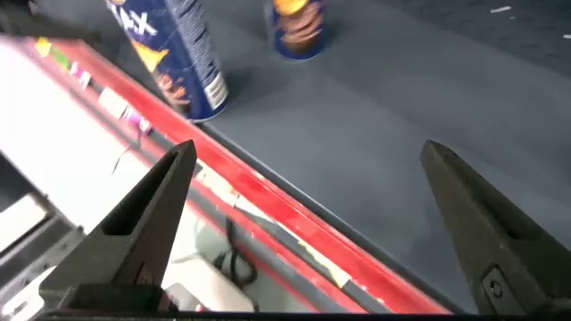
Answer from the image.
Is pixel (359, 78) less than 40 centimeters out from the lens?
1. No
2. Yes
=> 2
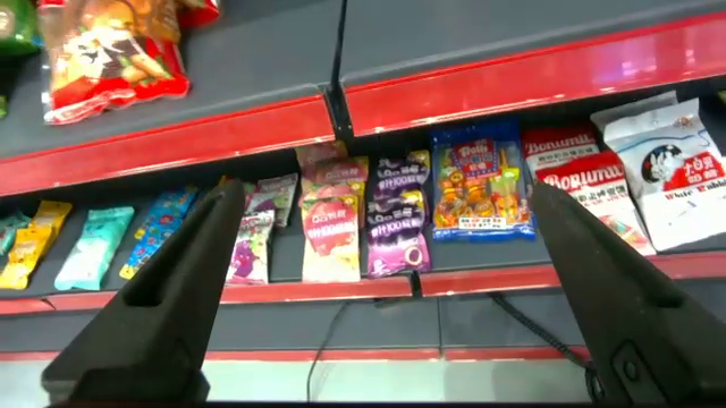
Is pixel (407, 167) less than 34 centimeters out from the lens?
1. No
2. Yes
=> 1
